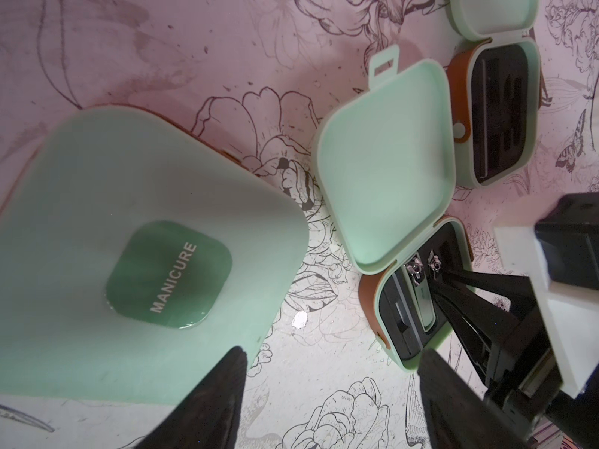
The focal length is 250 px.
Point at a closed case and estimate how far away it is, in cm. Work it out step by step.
Position in the image: (105, 187)
Opposite edges: (138, 403), (155, 116)
Size in the image = sqrt((155 - 138)**2 + (403 - 116)**2) = 288 px
True size ~ 11.2 cm
Depth = focal length * true size / size in the image = 250 * 11.2 / 288 = 9.7 cm
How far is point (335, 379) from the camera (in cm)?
20.0
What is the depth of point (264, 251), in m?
0.123
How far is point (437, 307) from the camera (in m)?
0.229
